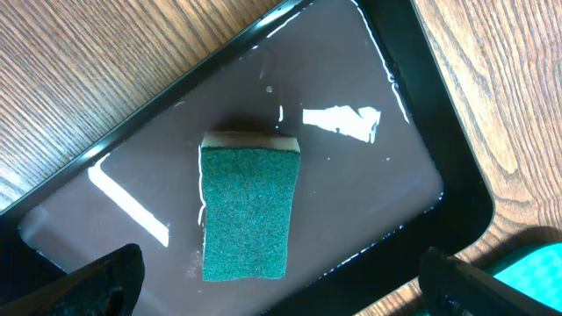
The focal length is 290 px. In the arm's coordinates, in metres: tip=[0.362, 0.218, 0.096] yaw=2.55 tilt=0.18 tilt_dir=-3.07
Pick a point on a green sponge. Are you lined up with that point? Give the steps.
Green sponge: at (248, 211)
Spot straight below the gripper: (262, 178)
Error right in the image ≈ -0.008 m
Error up in the image ≈ -0.020 m
Image right, in the arm's axes = (cos(yaw), sin(yaw)) = (cos(2.55), sin(2.55)) = (-0.830, 0.558)
Image up, in the arm's axes = (-sin(yaw), cos(yaw)) = (-0.558, -0.830)
Move = error right · image right + error up · image up = -0.008 · (-0.830, 0.558) + (-0.020) · (-0.558, -0.830) = (0.018, 0.012) m
Target = tip + move = (0.362, 0.218) + (0.018, 0.012) = (0.380, 0.230) m
Length of the move = √(0.018² + 0.012²) = 0.022 m
Lined up (within 0.02 m)? 0.022 ≥ 0.02, so no
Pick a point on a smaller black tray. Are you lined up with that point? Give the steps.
Smaller black tray: at (413, 132)
Spot straight below the gripper: (262, 178)
Error right in the image ≈ 0.105 m
Error up in the image ≈ 0.016 m
Image right, in the arm's axes = (cos(yaw), sin(yaw)) = (cos(2.55), sin(2.55)) = (-0.830, 0.558)
Image up, in the arm's axes = (-sin(yaw), cos(yaw)) = (-0.558, -0.830)
Move = error right · image right + error up · image up = 0.105 · (-0.830, 0.558) + 0.016 · (-0.558, -0.830) = (-0.096, 0.045) m
Target = tip + move = (0.362, 0.218) + (-0.096, 0.045) = (0.266, 0.263) m
Length of the move = √((-0.096)² + 0.045²) = 0.106 m
Lined up (within 0.02 m)? 0.106 ≥ 0.02, so no
